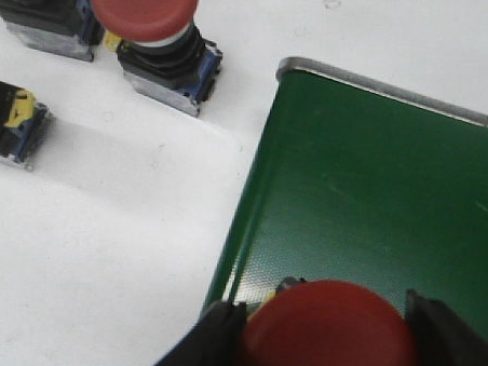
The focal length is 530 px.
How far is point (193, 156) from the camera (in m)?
0.261
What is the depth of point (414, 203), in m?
0.193
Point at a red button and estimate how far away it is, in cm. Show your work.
Pixel: (144, 11)
Edges: (94, 10), (194, 10)
Span in the image = 194 - 94 = 100 px
True span: about 3.6 cm
Depth = focal length * true span / span in the image = 530 * 3.6 / 100 = 19.1 cm
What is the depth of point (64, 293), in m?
0.242
